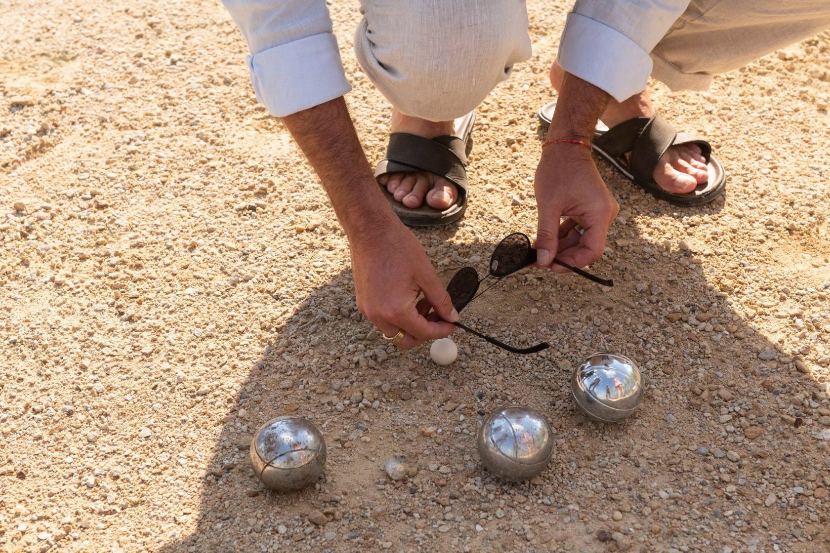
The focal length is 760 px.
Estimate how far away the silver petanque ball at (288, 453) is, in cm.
223.0
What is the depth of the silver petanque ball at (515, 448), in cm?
224.2
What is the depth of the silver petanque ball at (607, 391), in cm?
241.2
